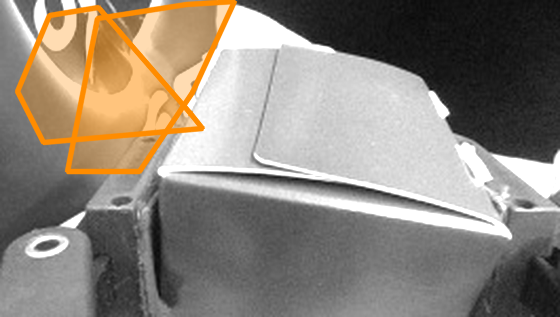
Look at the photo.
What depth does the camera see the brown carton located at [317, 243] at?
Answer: 7.4cm
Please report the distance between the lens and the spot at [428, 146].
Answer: 8.9cm
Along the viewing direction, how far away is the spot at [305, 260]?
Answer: 7.6cm
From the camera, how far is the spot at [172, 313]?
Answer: 8.3cm
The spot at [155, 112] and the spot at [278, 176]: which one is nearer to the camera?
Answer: The spot at [278, 176]
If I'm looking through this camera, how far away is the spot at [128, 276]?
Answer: 7.7cm
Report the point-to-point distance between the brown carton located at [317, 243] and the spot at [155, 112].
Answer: 7.8cm
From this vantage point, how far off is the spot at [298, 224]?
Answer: 7.2cm
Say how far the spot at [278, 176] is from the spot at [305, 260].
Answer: 1.5cm
